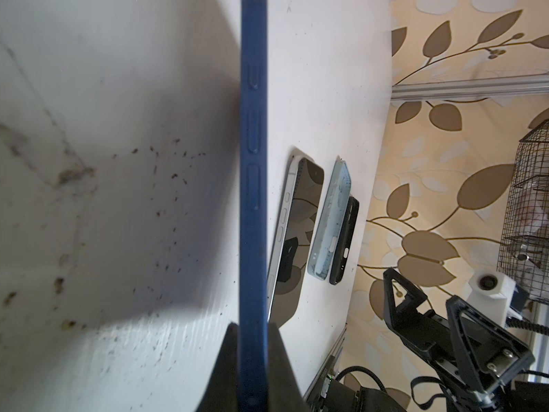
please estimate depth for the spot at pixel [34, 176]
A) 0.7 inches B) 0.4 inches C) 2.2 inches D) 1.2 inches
C

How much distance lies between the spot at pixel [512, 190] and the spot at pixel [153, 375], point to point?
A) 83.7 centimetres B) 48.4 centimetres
A

